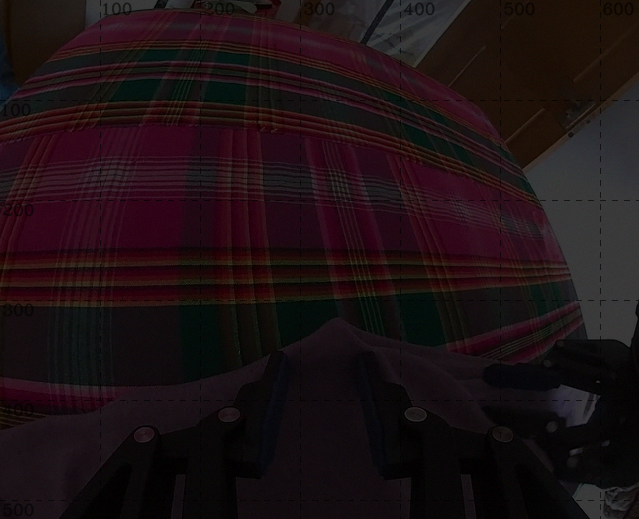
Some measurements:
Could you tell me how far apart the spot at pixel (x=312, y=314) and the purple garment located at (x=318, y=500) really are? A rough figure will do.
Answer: Roughly 9 cm
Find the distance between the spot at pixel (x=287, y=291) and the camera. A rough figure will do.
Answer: Roughly 15 cm
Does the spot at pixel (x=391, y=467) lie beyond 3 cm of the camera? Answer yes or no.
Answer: Yes
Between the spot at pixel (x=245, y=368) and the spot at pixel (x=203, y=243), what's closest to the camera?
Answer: The spot at pixel (x=245, y=368)
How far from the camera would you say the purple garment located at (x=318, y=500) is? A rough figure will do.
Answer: Roughly 10 cm
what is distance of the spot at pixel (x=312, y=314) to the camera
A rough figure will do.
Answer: Roughly 15 cm
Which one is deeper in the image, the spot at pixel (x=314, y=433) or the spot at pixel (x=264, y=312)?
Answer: The spot at pixel (x=264, y=312)
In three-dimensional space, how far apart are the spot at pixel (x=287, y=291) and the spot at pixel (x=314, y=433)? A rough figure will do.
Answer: Roughly 7 cm
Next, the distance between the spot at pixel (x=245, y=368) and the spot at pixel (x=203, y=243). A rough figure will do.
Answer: Roughly 7 cm
